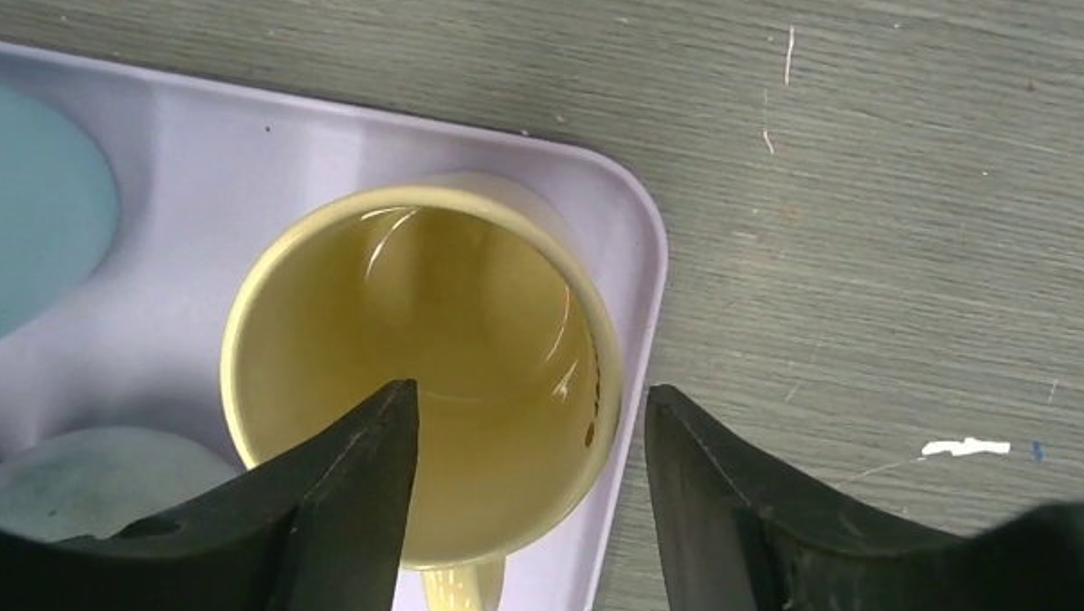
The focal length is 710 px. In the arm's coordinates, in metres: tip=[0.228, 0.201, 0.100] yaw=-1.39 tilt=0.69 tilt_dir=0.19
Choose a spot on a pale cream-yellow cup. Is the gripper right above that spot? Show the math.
Pale cream-yellow cup: pixel (447, 282)
Spot straight below the gripper: (534, 321)
Error right in the image ≈ -0.028 m
Error up in the image ≈ 0.012 m
Image right, in the arm's axes = (cos(yaw), sin(yaw)) = (cos(-1.39), sin(-1.39)) = (0.180, -0.984)
Image up, in the arm's axes = (-sin(yaw), cos(yaw)) = (0.984, 0.180)
Move = error right × image right + error up × image up = -0.028 × (0.180, -0.984) + 0.012 × (0.984, 0.180) = (0.007, 0.030) m
New position = tip + move = (0.228, 0.201) + (0.007, 0.030) = (0.235, 0.231) m
Distance to move = √(0.007² + 0.030²) = 0.031 m
Lined up (within 0.02 m)? 0.031 ≥ 0.02, so no
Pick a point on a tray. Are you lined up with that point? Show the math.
Tray: pixel (218, 164)
Spot straight below the gripper: (534, 321)
Error right in the image ≈ -0.100 m
Error up in the image ≈ 0.050 m
Image right, in the arm's axes = (cos(yaw), sin(yaw)) = (cos(-1.39), sin(-1.39)) = (0.180, -0.984)
Image up, in the arm's axes = (-sin(yaw), cos(yaw)) = (0.984, 0.180)
Move = error right × image right + error up × image up = -0.100 × (0.180, -0.984) + 0.050 × (0.984, 0.180) = (0.031, 0.107) m
New position = tip + move = (0.228, 0.201) + (0.031, 0.107) = (0.259, 0.308) m
Distance to move = √(0.031² + 0.107²) = 0.111 m
Lined up (within 0.02 m)? 0.111 ≥ 0.02, so no
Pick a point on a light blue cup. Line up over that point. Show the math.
Light blue cup: pixel (47, 206)
Spot straight below the gripper: (534, 321)
Error right in the image ≈ -0.128 m
Error up in the image ≈ 0.038 m
Image right, in the arm's axes = (cos(yaw), sin(yaw)) = (cos(-1.39), sin(-1.39)) = (0.180, -0.984)
Image up, in the arm's axes = (-sin(yaw), cos(yaw)) = (0.984, 0.180)
Move = error right × image right + error up × image up = -0.128 × (0.180, -0.984) + 0.038 × (0.984, 0.180) = (0.014, 0.133) m
New position = tip + move = (0.228, 0.201) + (0.014, 0.133) = (0.242, 0.334) m
Distance to move = √(0.014² + 0.133²) = 0.134 m
Lined up before the move (within 0.02 m)? 0.134 ≥ 0.02, so no
